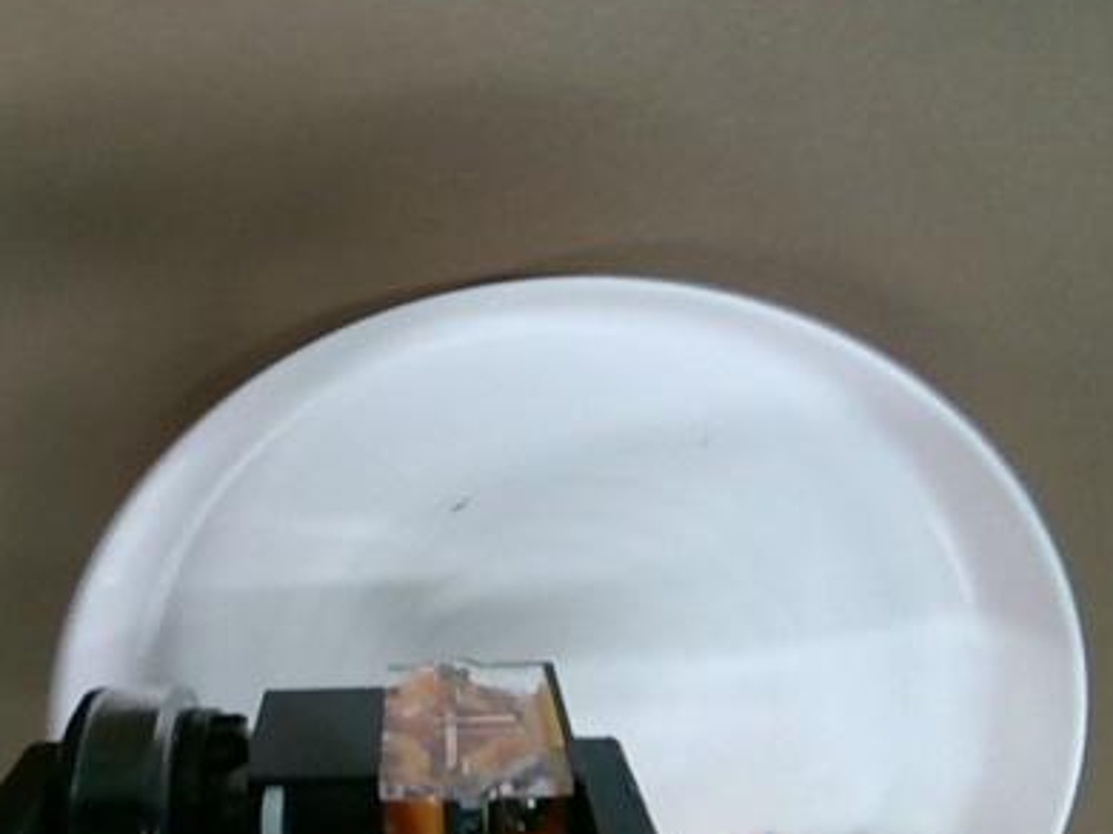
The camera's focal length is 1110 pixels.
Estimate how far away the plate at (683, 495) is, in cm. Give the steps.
Physical size ≈ 16.4 cm
Edge pixels: (163, 460), (1082, 667)
Apparent size = √((1082 - 163)² + (667 - 460)²) = 942 px
Distance from the camera = focal length × physical size / apparent size = 1110 × 16.4 / 942 = 19.3 cm
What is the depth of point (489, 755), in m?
0.14
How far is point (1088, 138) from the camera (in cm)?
18.3
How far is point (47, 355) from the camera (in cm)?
20.1
